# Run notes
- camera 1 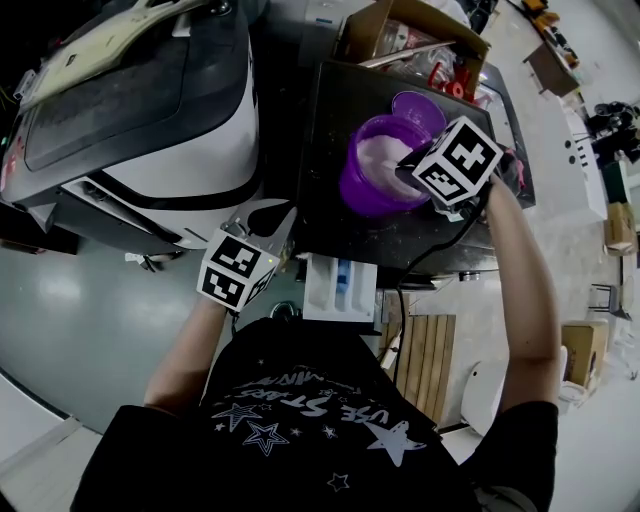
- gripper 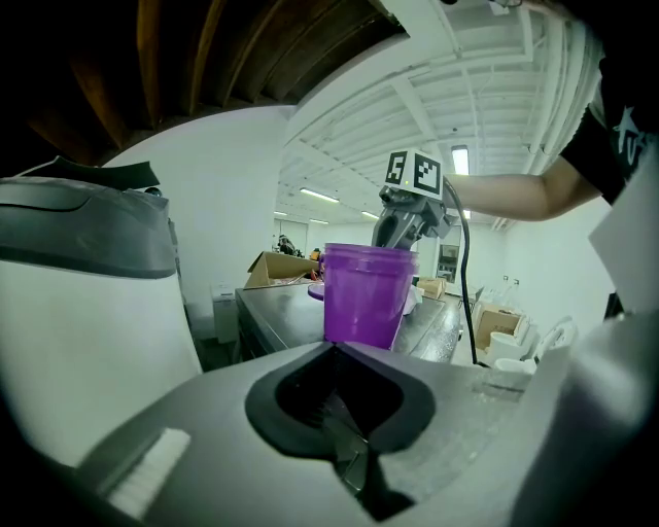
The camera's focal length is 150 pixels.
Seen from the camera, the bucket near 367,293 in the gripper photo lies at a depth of 0.210 metres.
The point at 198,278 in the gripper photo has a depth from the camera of 1.068 metres.
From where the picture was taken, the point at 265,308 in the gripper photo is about 0.353 metres away.
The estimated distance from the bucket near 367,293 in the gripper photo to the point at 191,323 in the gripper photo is 1.573 metres.
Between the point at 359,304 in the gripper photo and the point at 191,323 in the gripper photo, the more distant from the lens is the point at 191,323 in the gripper photo.
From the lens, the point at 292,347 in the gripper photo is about 0.223 metres away.
